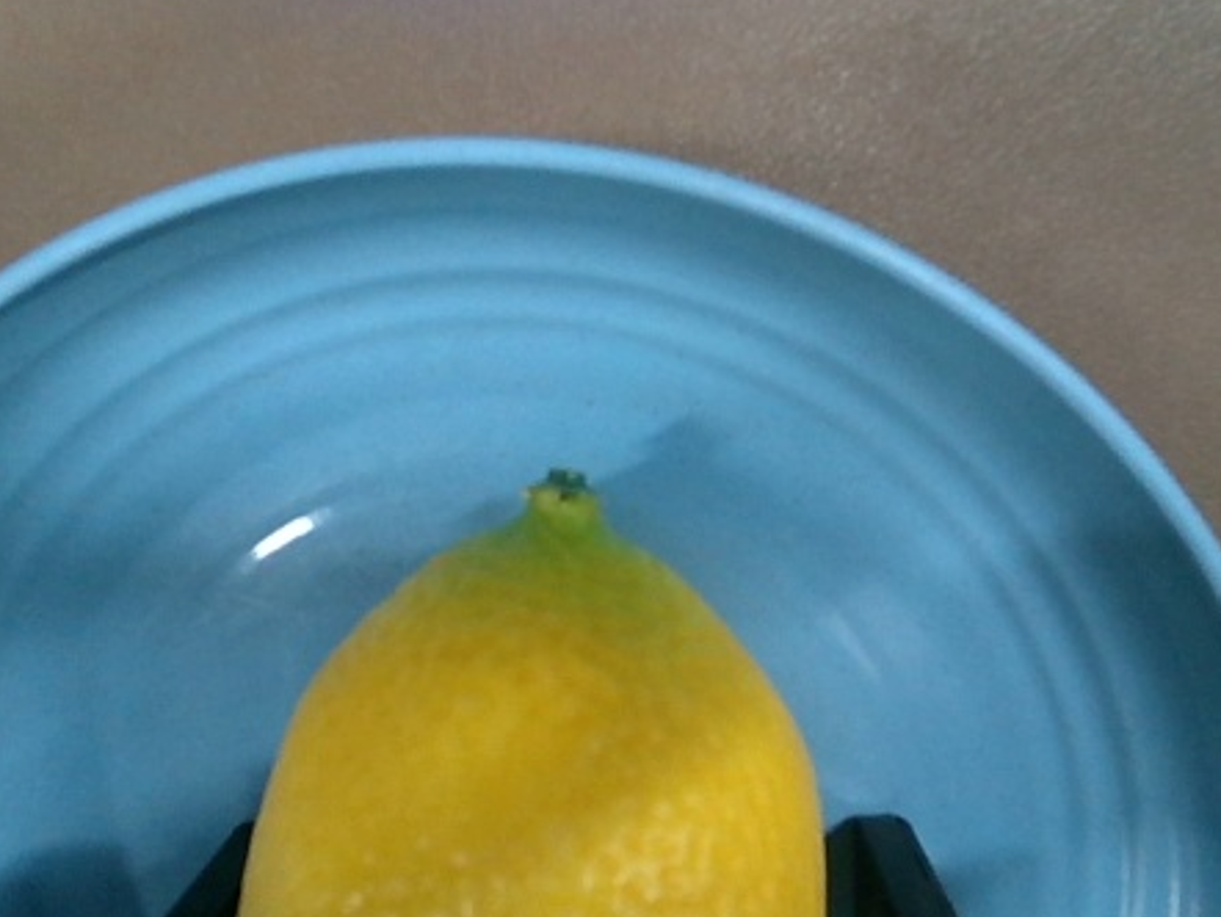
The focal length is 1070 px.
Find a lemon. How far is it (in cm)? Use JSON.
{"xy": [531, 893], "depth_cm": 8.6}
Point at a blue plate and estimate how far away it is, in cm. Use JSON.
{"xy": [64, 562], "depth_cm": 13.6}
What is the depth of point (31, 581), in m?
0.136
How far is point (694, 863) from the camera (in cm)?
8.9
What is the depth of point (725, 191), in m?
0.108
